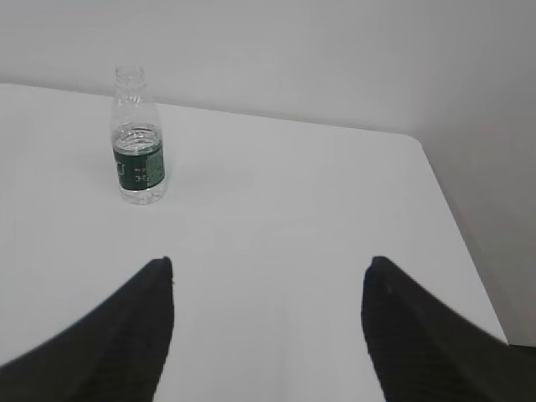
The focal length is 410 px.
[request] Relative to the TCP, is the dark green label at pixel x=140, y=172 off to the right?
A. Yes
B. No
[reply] B
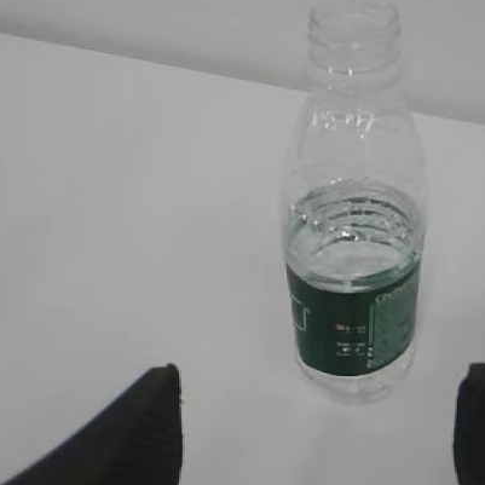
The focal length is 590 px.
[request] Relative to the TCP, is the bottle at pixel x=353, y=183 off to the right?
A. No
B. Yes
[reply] B
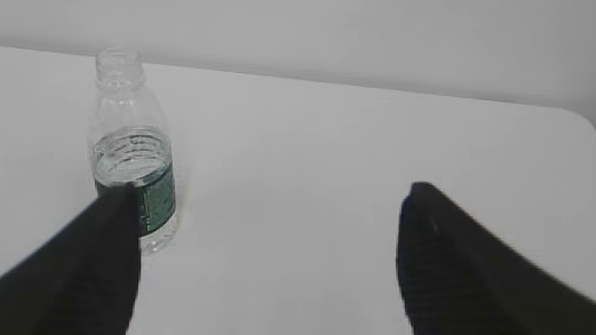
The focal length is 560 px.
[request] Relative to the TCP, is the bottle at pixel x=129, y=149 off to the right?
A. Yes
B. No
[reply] B
